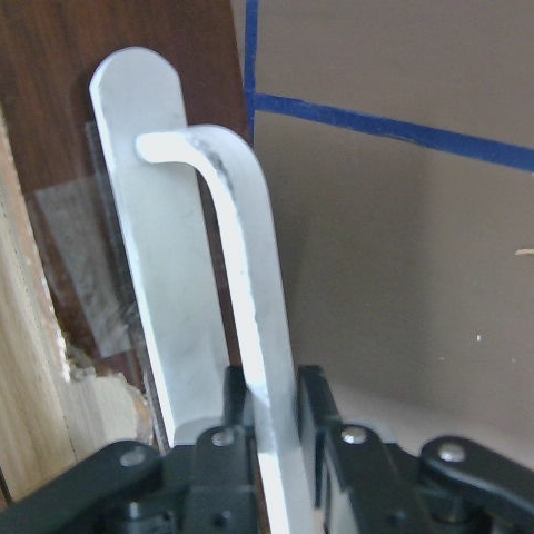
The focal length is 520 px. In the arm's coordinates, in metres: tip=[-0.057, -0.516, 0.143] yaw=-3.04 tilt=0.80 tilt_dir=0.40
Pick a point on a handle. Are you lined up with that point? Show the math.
Handle: pixel (246, 279)
Spot straight below the gripper: (477, 254)
Error right in the image ≈ 0.007 m, after correcting for the viewing angle (in raw pixels, the point is left of the landing spot)
Error up in the image ≈ 0.047 m, after correcting for the viewing angle (in raw pixels, the point is below the landing spot)
Image right, in the arm's axes = (cos(yaw), sin(yaw)) = (cos(-3.04), sin(-3.04)) = (-0.995, -0.101)
Image up, in the arm's axes = (-sin(yaw), cos(yaw)) = (0.101, -0.995)
Move = error right × image right + error up × image up = 0.007 × (-0.995, -0.101) + 0.047 × (0.101, -0.995) = (-0.002, -0.047) m
Goal = tip + move = (-0.057, -0.516) + (-0.002, -0.047) = (-0.059, -0.563) m
Distance to move = √((-0.002)² + (-0.047)²) = 0.047 m
Lined up (within 0.02 m)? 0.047 ≥ 0.02, so no
